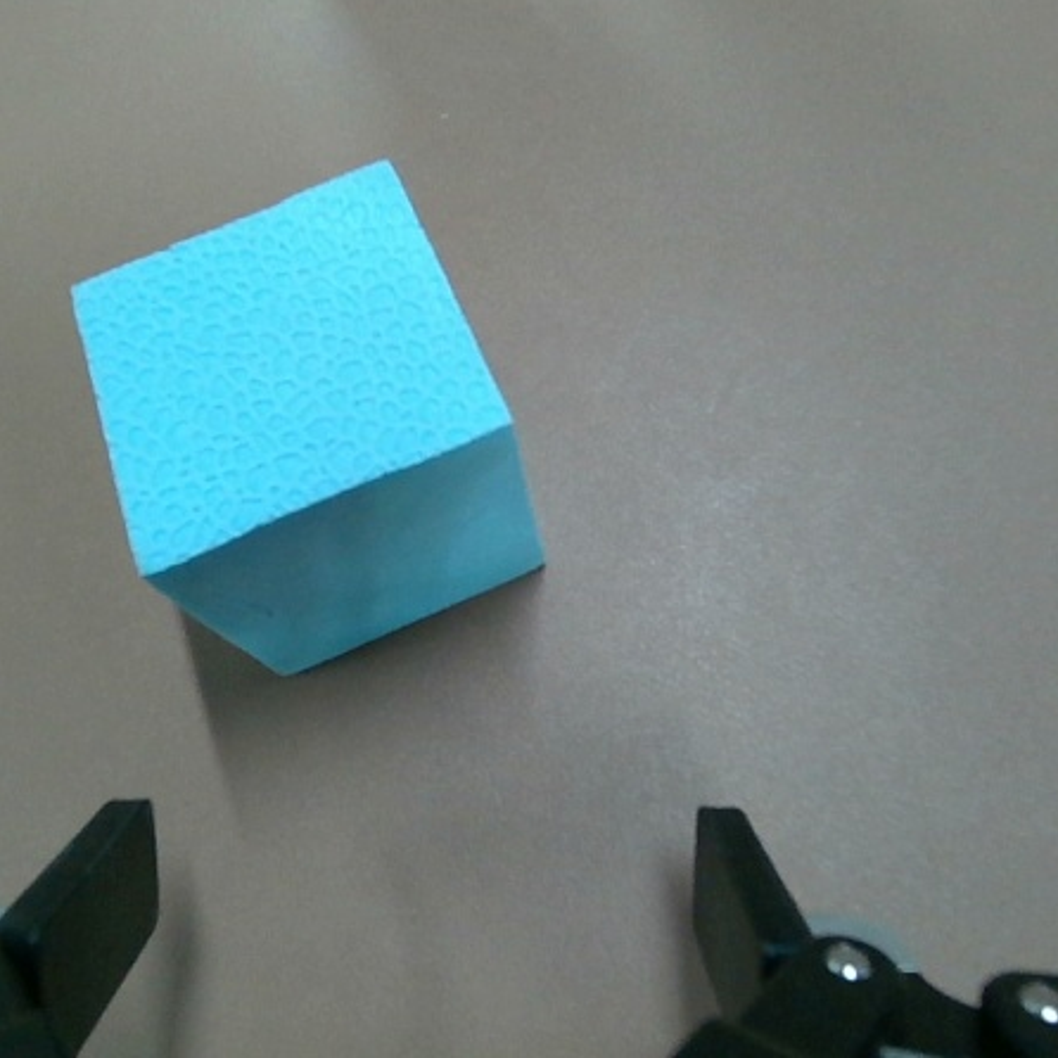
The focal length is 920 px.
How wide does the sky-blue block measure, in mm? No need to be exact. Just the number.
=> 60
